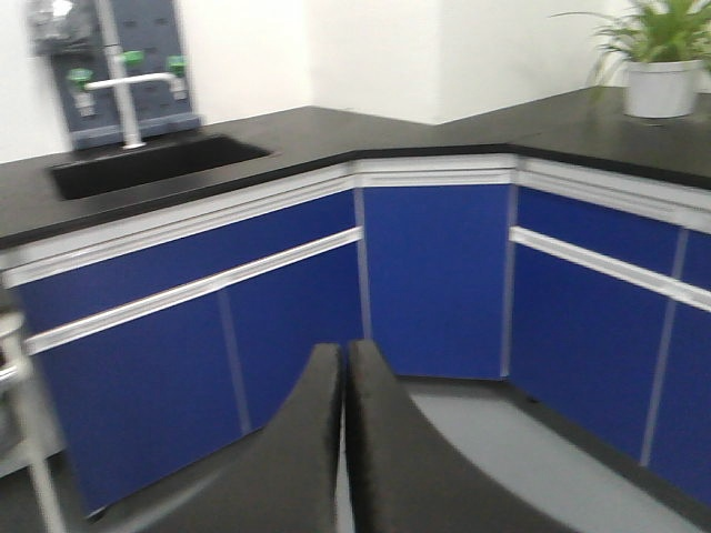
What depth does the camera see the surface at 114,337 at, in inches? 45.4in or so.
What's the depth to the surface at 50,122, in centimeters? I'd say 158.3cm.
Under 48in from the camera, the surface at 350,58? no
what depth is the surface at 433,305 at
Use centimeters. Close to 148.5cm.
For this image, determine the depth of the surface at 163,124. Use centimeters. Roughly 169.3cm.
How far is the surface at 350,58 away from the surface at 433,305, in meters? That's roughly 0.812m.
